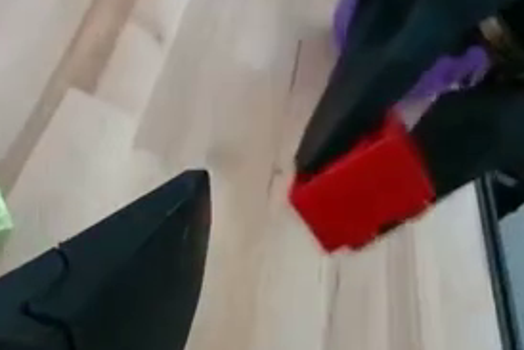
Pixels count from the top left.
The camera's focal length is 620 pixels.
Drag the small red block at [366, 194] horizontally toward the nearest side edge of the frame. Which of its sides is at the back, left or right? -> left
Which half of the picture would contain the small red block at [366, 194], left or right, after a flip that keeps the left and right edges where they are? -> right
